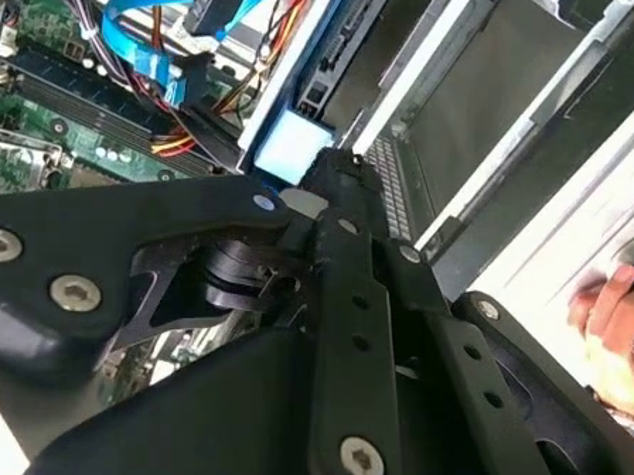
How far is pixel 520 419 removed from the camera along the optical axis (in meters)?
0.084

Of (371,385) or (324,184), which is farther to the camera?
(324,184)

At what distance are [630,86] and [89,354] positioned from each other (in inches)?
6.96

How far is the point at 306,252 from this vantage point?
0.114 m

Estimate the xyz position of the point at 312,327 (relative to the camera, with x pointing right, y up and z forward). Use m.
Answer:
(-0.001, -0.014, 0.086)

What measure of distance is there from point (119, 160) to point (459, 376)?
330mm

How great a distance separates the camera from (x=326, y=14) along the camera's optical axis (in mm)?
192

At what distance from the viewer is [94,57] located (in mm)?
325

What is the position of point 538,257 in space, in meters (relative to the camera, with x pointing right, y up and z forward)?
(0.169, -0.016, 0.433)

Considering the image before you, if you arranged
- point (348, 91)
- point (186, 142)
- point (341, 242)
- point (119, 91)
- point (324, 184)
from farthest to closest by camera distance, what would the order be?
1. point (119, 91)
2. point (186, 142)
3. point (348, 91)
4. point (324, 184)
5. point (341, 242)

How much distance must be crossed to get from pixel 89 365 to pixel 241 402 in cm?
1.9

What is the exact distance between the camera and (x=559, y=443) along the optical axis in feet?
0.335

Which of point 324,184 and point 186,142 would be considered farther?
point 186,142

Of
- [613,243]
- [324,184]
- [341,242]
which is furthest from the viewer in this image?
[613,243]

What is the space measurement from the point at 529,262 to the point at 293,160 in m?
0.285

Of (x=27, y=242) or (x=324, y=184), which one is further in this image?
(x=324, y=184)

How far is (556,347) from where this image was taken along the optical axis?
0.485m

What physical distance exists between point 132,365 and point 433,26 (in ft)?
1.199

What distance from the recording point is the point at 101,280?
2.91 inches

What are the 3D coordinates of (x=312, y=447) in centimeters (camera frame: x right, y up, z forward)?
(-0.1, -2.3, 6.2)

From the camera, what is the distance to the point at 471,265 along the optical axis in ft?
0.712

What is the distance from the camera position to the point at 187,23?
6.34 inches
